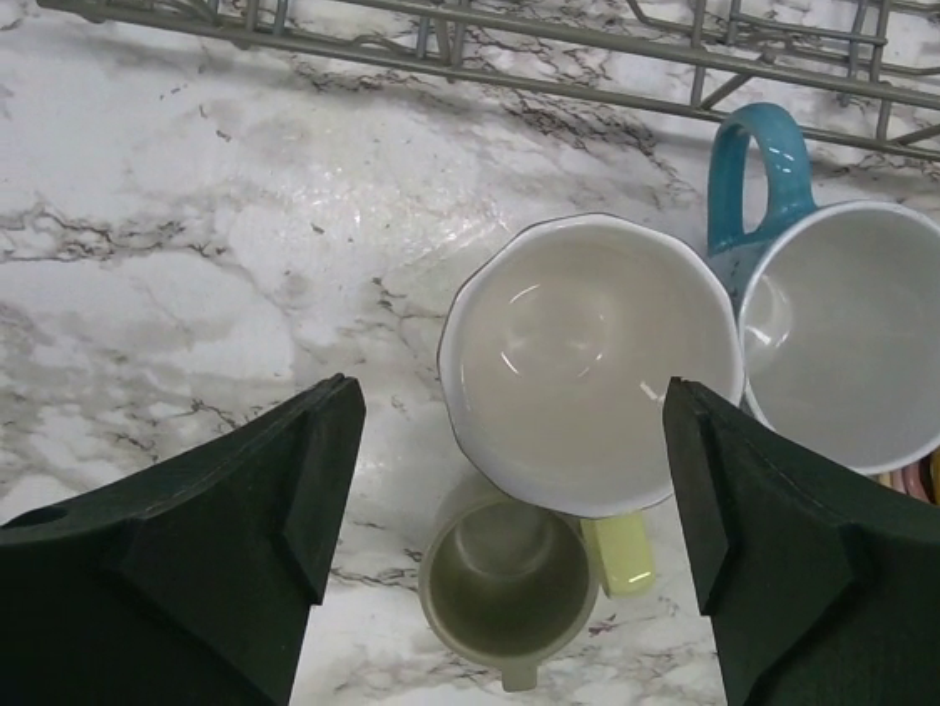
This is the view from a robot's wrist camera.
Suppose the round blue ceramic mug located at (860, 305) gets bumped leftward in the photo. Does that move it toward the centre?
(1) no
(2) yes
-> 2
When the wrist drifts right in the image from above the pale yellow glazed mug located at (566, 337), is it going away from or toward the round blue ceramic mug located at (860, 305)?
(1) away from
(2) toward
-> 2
